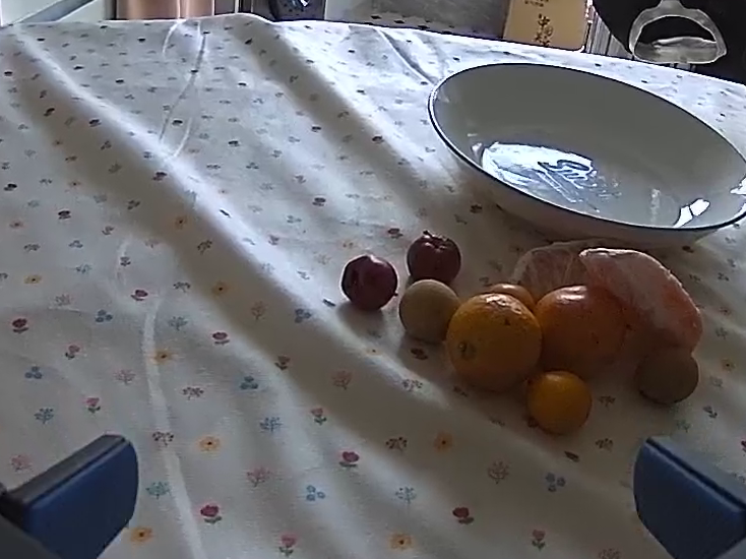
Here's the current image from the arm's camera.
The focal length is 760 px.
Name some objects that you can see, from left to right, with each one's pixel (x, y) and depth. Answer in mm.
- orange fruit: [493, 344], 293 mm
- orange fruit: [559, 404], 288 mm
- orange fruit: [582, 327], 304 mm

